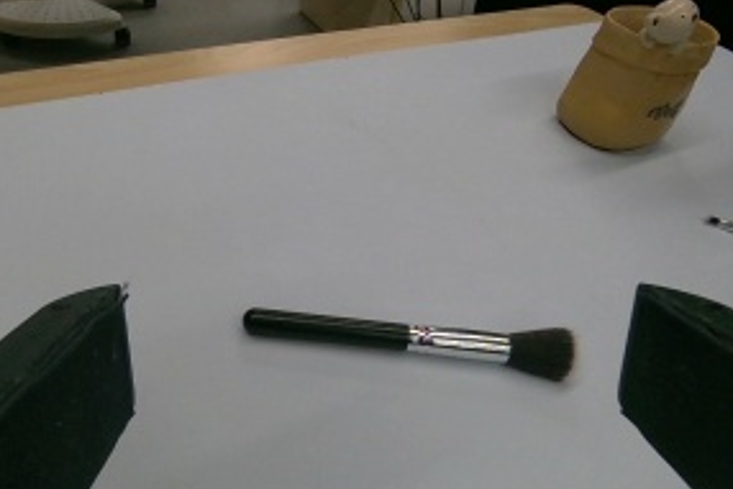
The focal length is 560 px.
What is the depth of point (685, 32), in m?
0.330
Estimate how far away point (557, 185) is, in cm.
35.9
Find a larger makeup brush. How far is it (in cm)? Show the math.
Position in the image: (534, 352)
Endpoints: (251, 333), (573, 355)
Apparent size = sqrt((573 - 251)^2 + (355 - 333)^2) = 323 px
Real size: about 14.2 cm
Depth = focal length * real size / apparent size = 560 * 14.2 / 323 = 24.6 cm
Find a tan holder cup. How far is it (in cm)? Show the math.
Position in the image: (631, 78)
Endpoints: (591, 52), (683, 103)
Apparent size = sqrt((683 - 591)^2 + (103 - 52)^2) = 105 px
Real size: about 7.1 cm
Depth = focal length * real size / apparent size = 560 * 7.1 / 105 = 37.9 cm
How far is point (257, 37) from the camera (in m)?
1.839
